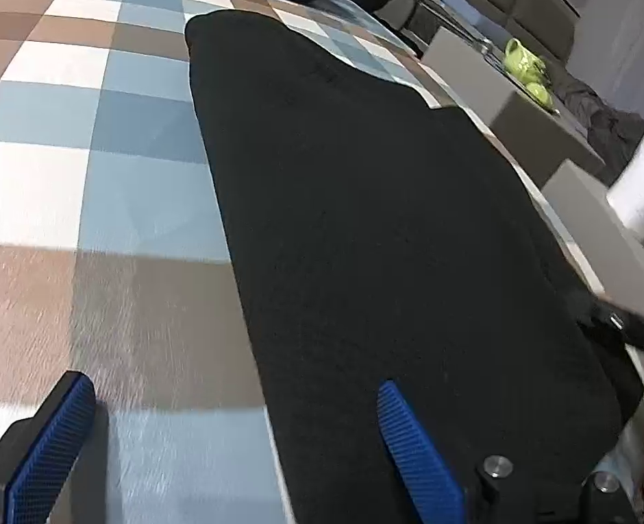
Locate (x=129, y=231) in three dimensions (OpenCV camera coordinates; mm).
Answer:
(-88, -15, 182)

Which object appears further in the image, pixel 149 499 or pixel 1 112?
pixel 1 112

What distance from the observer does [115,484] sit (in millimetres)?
112

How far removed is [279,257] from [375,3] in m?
2.068

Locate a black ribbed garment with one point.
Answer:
(371,219)

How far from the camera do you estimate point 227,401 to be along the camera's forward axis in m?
0.154

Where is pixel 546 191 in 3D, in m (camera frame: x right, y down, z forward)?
(0.354, -0.106, 0.587)

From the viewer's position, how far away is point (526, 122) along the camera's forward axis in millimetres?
905

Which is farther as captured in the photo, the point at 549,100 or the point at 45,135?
the point at 549,100

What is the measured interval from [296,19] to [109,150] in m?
0.483

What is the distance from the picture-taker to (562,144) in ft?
3.218

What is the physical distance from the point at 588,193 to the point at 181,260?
1.956 feet

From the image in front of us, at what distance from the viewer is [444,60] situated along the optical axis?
1075mm

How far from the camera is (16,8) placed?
0.916ft

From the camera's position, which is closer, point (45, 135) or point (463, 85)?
point (45, 135)

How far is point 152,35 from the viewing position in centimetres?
33.6

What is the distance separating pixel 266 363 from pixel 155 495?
66 mm

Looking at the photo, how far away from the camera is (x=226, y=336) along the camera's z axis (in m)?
0.172
